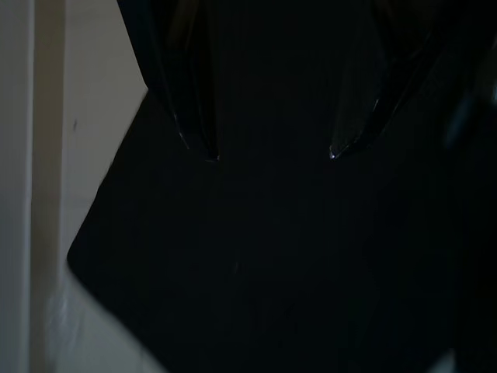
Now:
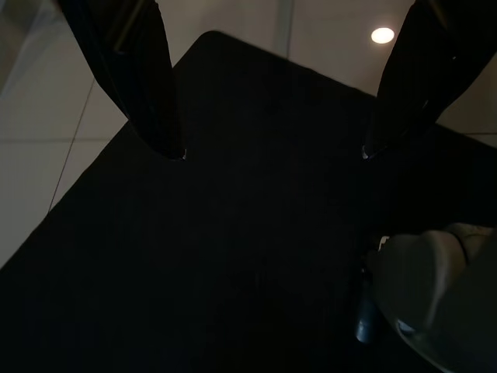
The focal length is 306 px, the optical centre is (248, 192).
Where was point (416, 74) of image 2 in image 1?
on the gripper
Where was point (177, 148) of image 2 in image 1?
on the gripper
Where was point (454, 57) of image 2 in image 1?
on the gripper
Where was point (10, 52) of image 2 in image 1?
out of view
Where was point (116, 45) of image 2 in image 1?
on the gripper
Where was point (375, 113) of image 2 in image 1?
on the gripper
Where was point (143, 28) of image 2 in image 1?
on the gripper
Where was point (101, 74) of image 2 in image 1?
on the gripper
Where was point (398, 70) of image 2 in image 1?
on the gripper
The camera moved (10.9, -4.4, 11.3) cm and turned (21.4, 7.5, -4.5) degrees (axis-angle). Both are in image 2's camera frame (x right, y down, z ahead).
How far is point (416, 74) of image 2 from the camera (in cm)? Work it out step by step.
Same point in image 1: it moves with the camera, so can't triangulate
Estimated depth ≈ 7.9 cm
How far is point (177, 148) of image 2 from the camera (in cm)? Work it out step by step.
Same point in image 1: it moves with the camera, so can't triangulate
Estimated depth ≈ 10.5 cm
